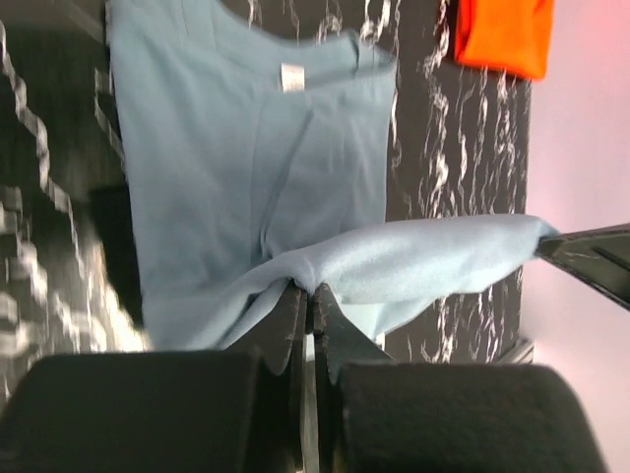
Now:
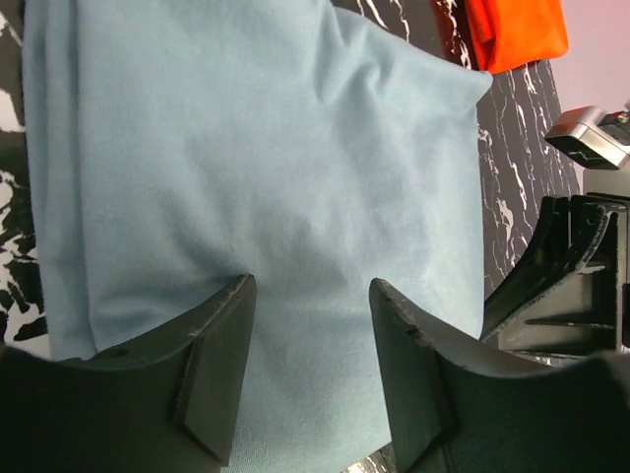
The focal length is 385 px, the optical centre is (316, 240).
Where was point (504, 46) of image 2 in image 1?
[476, 42]
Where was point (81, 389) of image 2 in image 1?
on the gripper
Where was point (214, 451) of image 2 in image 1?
on the gripper
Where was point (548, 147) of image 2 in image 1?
[503, 148]
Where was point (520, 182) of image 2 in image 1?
[464, 156]
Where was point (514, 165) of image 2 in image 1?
[463, 140]
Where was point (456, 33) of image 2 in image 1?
[442, 21]
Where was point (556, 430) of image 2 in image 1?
on the gripper
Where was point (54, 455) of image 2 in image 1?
on the gripper
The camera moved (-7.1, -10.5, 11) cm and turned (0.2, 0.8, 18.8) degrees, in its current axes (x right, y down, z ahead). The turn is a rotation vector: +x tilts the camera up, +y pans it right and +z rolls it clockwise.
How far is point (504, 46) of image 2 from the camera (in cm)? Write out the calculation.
In image 1: (476, 42)
Lens distortion: small
With the camera's turn undone = (476, 42) rotated by (-0.2, -0.8, -18.8) degrees = (398, 5)
Parallax in x = 398 - 504 = -106 px
Pixels from centre = 398 - 316 = 82 px
Depth = (focal length · move right - pixels from centre · move ahead) / parallax = (385 · (-7.1) - 82 · 11) / (-106) = (-2733.5 - 902) / (-106) = -3635.5 / (-106) = 34.3 cm
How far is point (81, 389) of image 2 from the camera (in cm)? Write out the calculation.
In image 1: it moves with the camera, so can't triangulate
Estimated depth ≈ 4.7 cm
